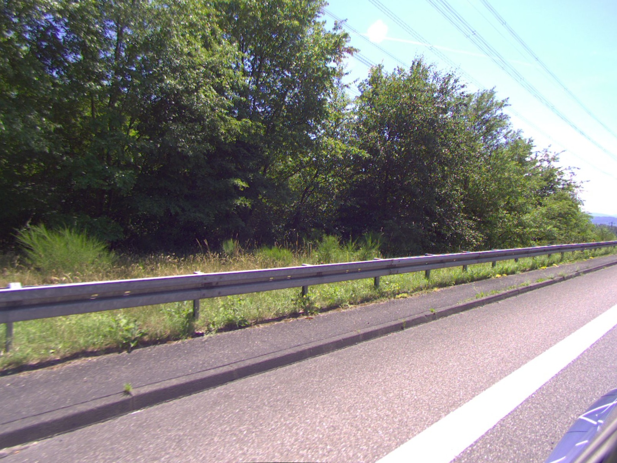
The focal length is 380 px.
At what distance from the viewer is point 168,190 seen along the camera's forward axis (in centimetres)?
1390

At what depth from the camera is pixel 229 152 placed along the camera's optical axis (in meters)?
14.0

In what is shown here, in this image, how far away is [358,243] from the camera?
1589 centimetres

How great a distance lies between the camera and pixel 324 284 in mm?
7251

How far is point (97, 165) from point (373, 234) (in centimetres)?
980

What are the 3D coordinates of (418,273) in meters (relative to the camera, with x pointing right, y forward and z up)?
(2.57, 9.19, -0.95)

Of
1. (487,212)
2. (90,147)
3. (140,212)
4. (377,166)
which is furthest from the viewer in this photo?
(487,212)

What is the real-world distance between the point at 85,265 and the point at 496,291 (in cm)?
880

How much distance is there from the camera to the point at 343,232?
16.8m

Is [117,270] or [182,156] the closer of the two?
[117,270]

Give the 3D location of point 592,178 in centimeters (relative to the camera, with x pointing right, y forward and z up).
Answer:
(2637, 3741, 474)

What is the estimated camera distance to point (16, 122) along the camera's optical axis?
799cm

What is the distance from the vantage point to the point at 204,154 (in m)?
11.4

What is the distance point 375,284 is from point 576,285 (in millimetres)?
6424

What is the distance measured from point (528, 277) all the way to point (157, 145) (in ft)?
35.6

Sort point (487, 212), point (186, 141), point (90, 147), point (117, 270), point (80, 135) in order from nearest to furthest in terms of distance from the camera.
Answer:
point (117, 270)
point (90, 147)
point (186, 141)
point (80, 135)
point (487, 212)

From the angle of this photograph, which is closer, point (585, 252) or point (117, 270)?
point (117, 270)

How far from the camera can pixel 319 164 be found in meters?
18.4

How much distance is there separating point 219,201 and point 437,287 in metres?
7.19

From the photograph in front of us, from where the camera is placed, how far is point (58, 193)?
41.1 feet

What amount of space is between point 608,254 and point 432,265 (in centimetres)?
1810

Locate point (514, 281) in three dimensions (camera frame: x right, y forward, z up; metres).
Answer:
(5.11, 9.91, -1.19)
